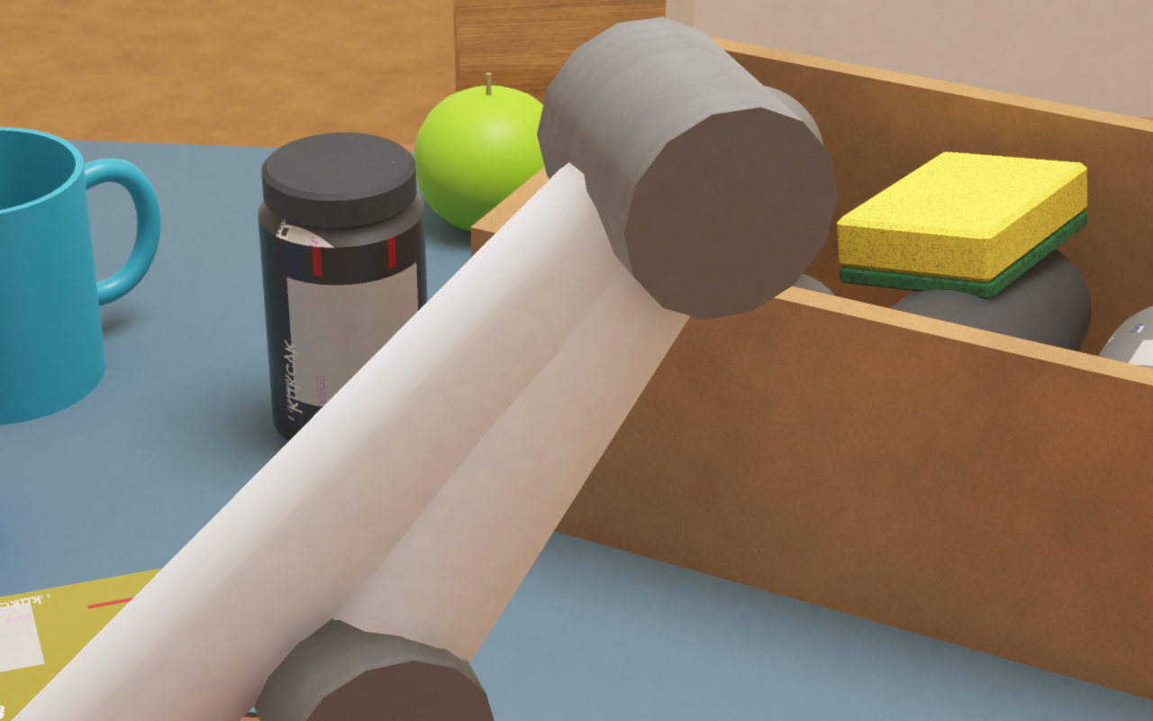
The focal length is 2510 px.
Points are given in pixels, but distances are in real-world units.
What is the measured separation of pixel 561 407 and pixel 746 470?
294 mm

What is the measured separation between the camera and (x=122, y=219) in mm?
1174

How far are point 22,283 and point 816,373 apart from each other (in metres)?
0.33

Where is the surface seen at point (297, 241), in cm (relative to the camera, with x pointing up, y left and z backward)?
(4.5, 10.4, -93.9)

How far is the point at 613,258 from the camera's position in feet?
1.95

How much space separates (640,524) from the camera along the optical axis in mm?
923

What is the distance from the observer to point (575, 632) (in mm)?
888

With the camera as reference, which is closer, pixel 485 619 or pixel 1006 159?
pixel 485 619

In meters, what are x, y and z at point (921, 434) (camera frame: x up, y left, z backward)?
(-0.025, -0.116, -0.848)

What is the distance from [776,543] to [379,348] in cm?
17.4

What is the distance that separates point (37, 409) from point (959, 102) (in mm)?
390

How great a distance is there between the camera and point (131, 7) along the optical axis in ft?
11.91

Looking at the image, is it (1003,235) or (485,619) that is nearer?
(485,619)

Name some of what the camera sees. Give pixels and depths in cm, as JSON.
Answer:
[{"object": "sponge", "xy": [963, 223], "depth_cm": 90.1}, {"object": "jar", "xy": [336, 263], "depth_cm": 93.9}]

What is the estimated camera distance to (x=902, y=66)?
2.38m

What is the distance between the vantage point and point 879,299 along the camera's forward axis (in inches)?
41.67

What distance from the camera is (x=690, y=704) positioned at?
0.85 meters
